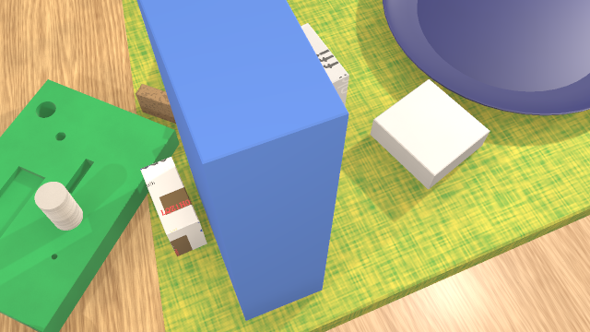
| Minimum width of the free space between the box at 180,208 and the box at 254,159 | 0.8 cm |
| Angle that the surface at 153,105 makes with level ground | 90° |
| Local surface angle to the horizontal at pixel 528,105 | 20° |
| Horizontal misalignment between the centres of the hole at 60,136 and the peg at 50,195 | 8.0 cm |
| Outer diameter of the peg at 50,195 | 2.3 cm |
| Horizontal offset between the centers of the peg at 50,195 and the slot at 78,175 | 3.8 cm |
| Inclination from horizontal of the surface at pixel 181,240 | 90° |
